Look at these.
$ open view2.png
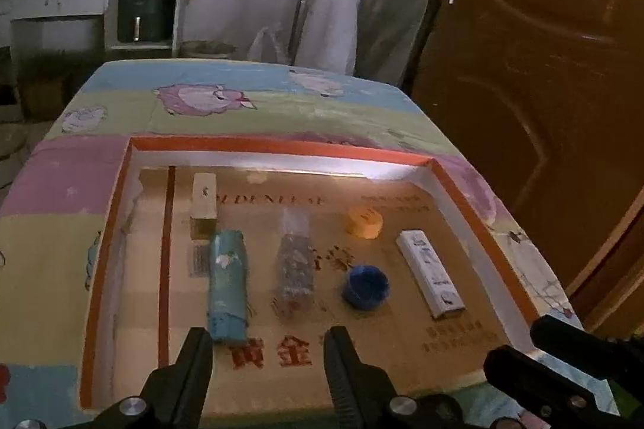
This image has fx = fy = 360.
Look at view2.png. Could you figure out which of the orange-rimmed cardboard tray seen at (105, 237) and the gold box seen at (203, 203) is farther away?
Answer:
The gold box.
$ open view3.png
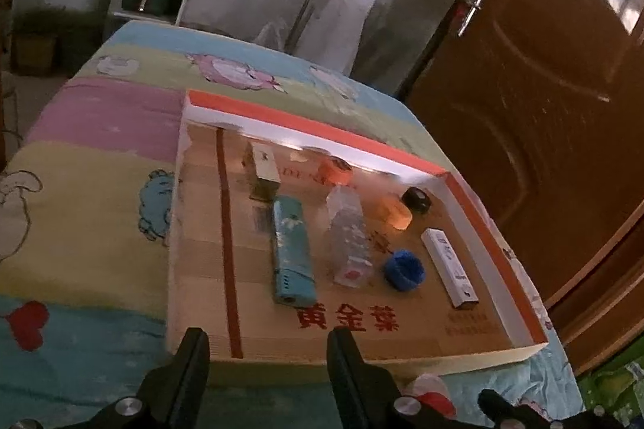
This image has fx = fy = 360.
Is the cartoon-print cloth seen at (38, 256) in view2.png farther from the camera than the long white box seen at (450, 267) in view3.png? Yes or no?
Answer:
No.
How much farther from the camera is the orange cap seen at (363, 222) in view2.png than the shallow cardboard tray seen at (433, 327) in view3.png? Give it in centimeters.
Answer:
3.8 centimetres.
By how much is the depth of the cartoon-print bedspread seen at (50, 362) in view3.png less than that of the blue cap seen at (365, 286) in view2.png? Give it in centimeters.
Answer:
10.3 centimetres.
